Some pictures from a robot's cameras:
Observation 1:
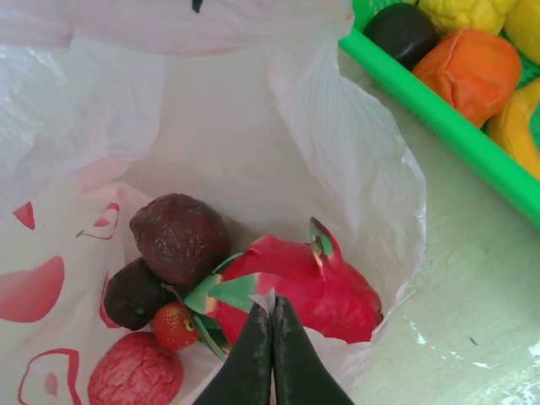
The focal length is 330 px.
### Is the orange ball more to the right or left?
right

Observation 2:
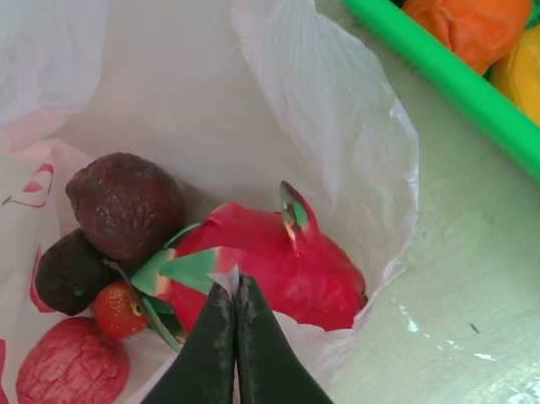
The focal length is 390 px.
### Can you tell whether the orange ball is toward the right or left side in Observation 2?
right

